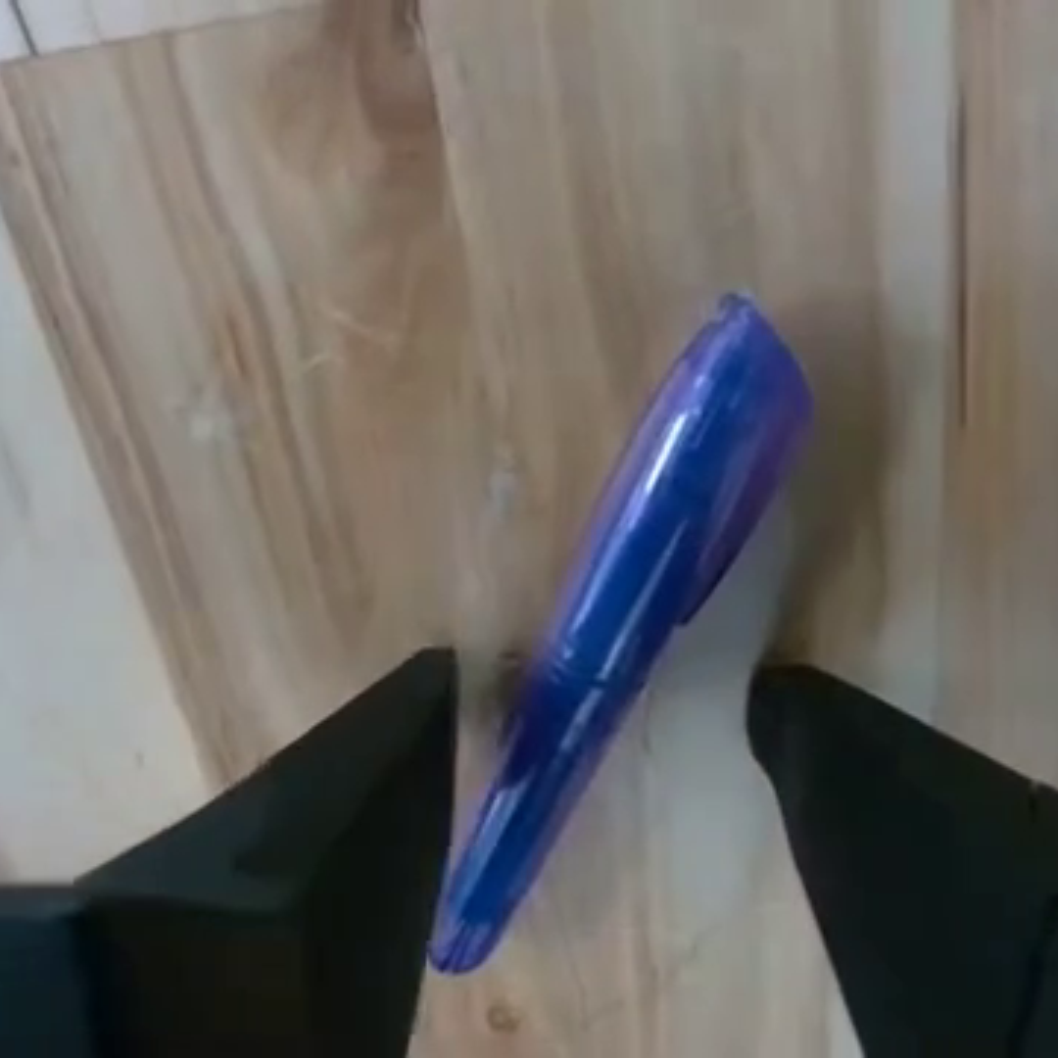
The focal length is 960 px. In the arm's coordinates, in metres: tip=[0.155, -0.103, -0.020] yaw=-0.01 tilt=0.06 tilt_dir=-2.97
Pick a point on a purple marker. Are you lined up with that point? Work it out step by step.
Purple marker: pixel (615, 636)
Where the gripper would land: (637, 702)
Gap right in the image ≈ -0.003 m
Gap up in the image ≈ 0.017 m
Image right, in the arm's axes = (cos(yaw), sin(yaw)) = (cos(-0.01), sin(-0.01)) = (1.000, -0.010)
Image up, in the arm's axes = (-sin(yaw), cos(yaw)) = (0.010, 1.000)
Move = gap right × image right + gap up × image up = -0.003 × (1.000, -0.010) + 0.017 × (0.010, 1.000) = (-0.003, 0.017) m
Target = tip + move = (0.155, -0.103) + (-0.003, 0.017) = (0.152, -0.086) m
Length of the move = √((-0.003)² + 0.017²) = 0.017 m
Lined up (within 0.02 m)? 0.017 < 0.02, so yes
